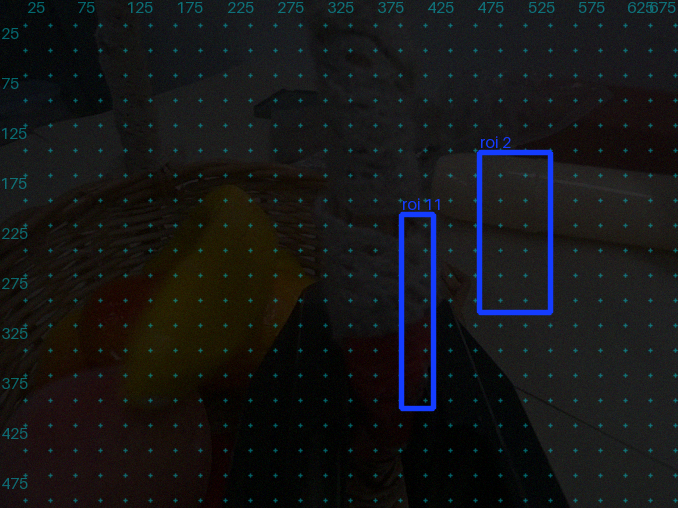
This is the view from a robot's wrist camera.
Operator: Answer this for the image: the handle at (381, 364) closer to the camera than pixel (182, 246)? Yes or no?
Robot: yes
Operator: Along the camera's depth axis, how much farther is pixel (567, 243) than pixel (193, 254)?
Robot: around 191 mm
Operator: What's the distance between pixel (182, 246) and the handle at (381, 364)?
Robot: around 149 mm
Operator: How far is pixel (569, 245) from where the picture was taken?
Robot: around 339 mm
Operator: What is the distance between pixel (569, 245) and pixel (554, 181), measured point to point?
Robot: around 54 mm
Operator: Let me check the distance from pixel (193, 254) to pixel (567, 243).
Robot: around 309 mm
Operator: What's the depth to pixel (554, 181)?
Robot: around 332 mm
